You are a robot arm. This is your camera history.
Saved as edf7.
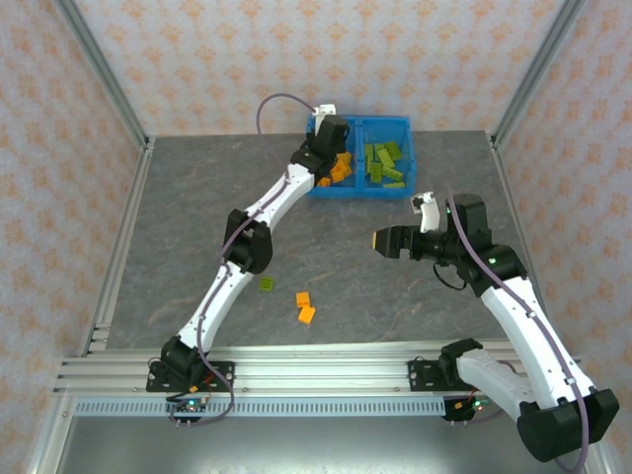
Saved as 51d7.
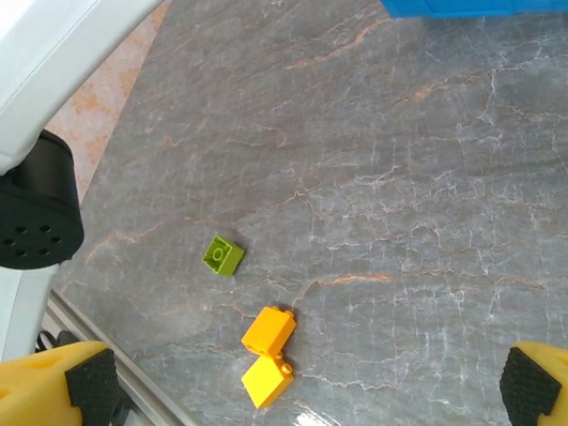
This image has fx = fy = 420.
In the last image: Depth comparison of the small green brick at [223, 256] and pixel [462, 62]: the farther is the small green brick at [223, 256].
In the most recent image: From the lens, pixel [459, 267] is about 0.304 m away.
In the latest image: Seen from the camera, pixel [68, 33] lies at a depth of 0.220 m.
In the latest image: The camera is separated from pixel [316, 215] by 0.401 m.
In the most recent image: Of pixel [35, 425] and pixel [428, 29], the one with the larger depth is pixel [428, 29].
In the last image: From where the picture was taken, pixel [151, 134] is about 0.643 m away.
